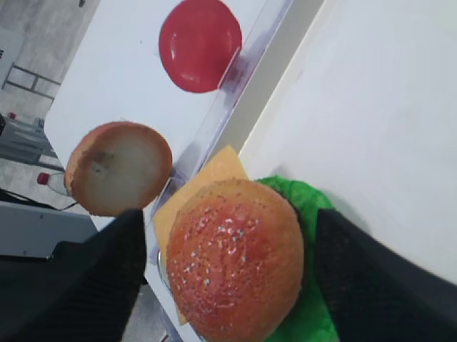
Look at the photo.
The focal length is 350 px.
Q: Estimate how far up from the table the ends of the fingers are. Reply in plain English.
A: The tool tip's height over the table is 5 inches.
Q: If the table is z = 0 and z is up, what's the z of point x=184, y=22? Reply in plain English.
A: Relative to the table, the height of point x=184, y=22 is 3 inches.
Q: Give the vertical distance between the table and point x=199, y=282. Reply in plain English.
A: Relative to the table, the height of point x=199, y=282 is 3 inches.
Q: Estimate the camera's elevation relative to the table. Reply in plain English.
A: The lens's height over the table is 9 inches.
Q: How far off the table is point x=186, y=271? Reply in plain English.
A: Relative to the table, the height of point x=186, y=271 is 3 inches.
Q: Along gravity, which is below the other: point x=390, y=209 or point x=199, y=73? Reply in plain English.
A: Of point x=390, y=209 and point x=199, y=73, point x=390, y=209 is lower.
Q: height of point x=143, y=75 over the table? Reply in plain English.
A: Relative to the table, the height of point x=143, y=75 is 0 inches.
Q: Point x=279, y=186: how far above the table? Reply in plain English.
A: Point x=279, y=186 is 1 inch above the table.
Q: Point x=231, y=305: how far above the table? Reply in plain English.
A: Measured up from the table, point x=231, y=305 is at 3 inches.
